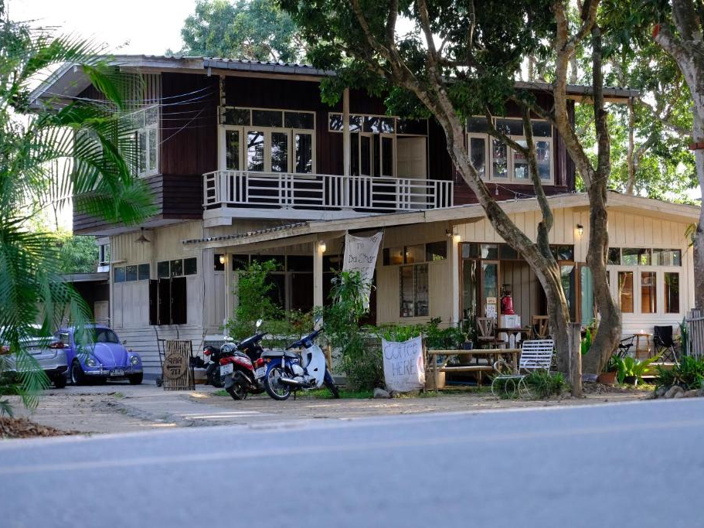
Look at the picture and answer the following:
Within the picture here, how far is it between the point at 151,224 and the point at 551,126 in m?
10.6

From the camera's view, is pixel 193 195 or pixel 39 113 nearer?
pixel 39 113

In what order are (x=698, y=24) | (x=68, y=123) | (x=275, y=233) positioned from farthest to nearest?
(x=275, y=233) > (x=698, y=24) > (x=68, y=123)

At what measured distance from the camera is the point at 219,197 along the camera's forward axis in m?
25.8

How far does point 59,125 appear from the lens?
11852 mm

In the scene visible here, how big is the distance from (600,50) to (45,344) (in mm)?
11772

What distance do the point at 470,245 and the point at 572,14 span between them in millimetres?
15280

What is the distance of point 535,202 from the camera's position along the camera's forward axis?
74.3ft

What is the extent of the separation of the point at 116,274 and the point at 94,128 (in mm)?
19742

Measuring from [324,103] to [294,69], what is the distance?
1.20 m

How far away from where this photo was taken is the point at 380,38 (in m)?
20.0

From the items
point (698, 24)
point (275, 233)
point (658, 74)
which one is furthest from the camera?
point (658, 74)

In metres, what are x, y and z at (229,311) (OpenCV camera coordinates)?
(-2.84, 1.09, 26.15)

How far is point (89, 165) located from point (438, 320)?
11.4 meters

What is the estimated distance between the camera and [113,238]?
3128cm

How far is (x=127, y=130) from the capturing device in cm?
1232

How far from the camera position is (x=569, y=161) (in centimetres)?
2983

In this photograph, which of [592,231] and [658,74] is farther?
[658,74]

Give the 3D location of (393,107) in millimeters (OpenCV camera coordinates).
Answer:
(836, -3145, 22658)

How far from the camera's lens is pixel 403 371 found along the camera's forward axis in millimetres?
17861

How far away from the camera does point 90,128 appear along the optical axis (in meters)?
12.0

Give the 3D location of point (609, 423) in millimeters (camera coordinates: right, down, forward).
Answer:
(2014, 1246, 8849)

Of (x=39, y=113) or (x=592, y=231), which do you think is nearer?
(x=39, y=113)
